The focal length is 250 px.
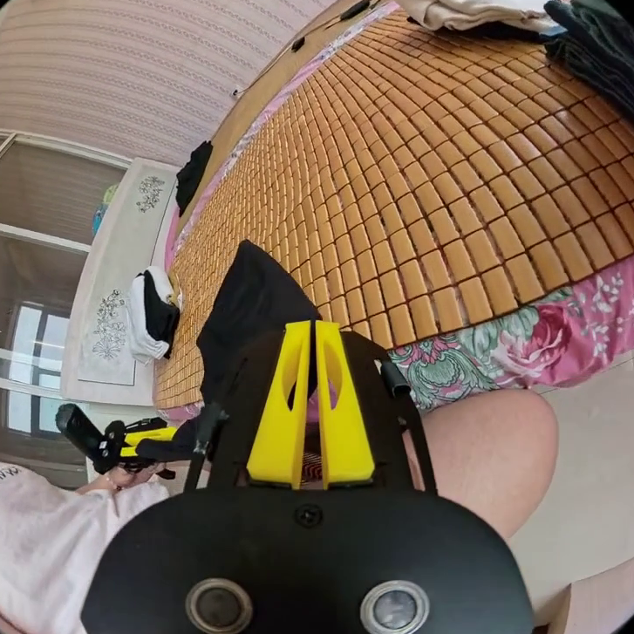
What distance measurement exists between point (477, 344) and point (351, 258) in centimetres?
17.6

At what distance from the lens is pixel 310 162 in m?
0.416

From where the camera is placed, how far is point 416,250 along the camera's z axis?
23.7 cm

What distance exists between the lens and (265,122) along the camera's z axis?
2.236 feet

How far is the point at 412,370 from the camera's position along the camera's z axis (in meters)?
0.228

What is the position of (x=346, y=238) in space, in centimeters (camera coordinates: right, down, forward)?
(3.9, -10.2, 30.8)

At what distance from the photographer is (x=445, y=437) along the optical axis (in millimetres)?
173

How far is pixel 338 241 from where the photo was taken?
1.042 ft

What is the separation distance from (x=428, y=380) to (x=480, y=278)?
0.108 meters

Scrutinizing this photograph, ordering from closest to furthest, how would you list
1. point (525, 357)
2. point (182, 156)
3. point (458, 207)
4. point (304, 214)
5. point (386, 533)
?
1. point (386, 533)
2. point (525, 357)
3. point (458, 207)
4. point (304, 214)
5. point (182, 156)

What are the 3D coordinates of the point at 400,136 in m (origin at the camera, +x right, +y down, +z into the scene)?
(0.114, -0.245, 0.271)

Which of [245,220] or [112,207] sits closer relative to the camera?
[245,220]

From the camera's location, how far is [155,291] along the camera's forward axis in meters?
0.843

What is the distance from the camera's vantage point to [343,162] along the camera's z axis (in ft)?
1.128

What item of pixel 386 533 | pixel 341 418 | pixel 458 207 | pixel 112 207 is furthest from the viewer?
pixel 112 207

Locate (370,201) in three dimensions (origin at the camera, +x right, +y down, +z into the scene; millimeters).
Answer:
(68, -147, 291)

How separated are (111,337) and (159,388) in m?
0.461

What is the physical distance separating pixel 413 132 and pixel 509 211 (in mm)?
173

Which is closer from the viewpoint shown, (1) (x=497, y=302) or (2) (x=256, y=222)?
(1) (x=497, y=302)

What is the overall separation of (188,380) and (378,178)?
704 mm

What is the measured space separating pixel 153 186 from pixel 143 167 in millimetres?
251

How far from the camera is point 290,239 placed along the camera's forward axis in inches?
15.92

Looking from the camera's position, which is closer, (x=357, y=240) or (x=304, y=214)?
(x=357, y=240)
